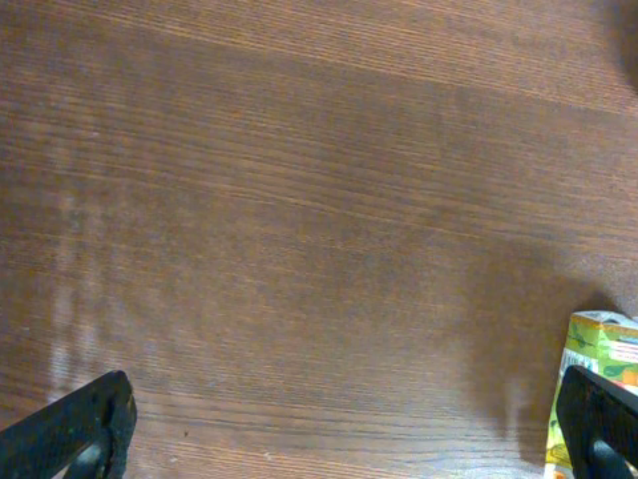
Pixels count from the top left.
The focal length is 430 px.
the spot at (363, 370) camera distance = 31 cm
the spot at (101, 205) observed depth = 31 cm
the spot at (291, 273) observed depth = 31 cm
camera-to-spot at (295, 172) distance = 31 cm
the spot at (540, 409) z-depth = 30 cm
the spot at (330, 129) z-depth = 31 cm
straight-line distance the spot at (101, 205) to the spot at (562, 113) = 34 cm
